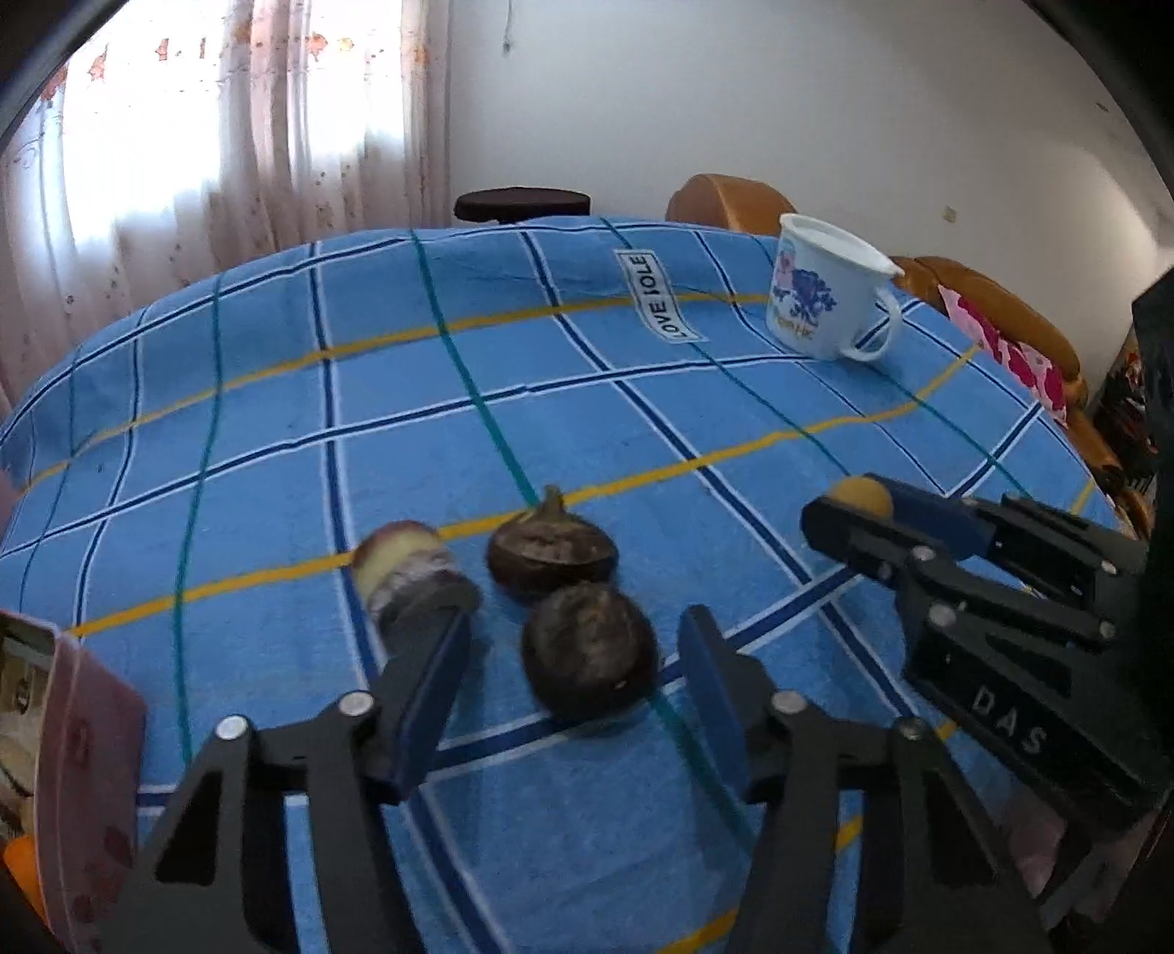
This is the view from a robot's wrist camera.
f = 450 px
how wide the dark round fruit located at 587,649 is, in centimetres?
about 3.8cm
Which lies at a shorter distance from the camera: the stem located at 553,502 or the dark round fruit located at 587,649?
the dark round fruit
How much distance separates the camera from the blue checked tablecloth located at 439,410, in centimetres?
about 21.4cm
